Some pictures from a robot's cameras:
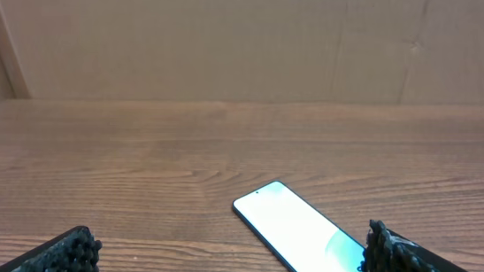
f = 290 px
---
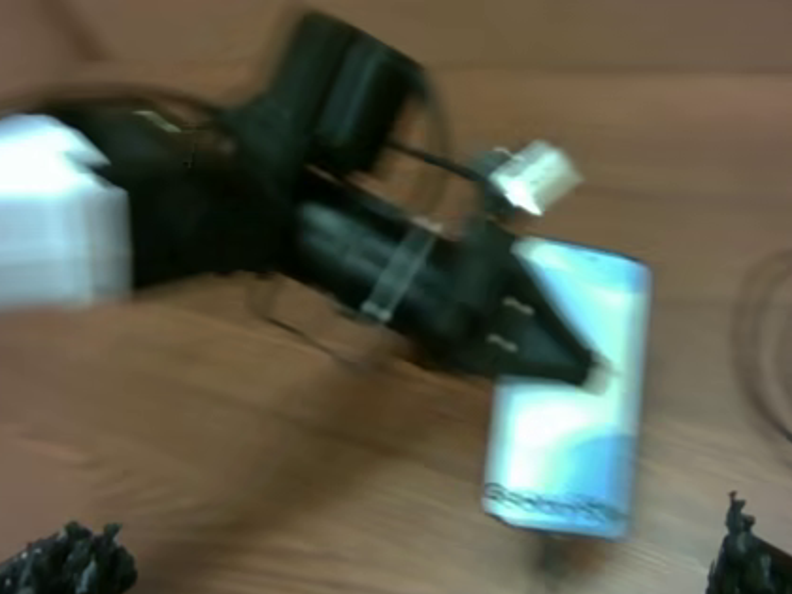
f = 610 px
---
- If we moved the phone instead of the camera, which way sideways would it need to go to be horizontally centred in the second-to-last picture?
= left
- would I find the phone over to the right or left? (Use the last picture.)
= right
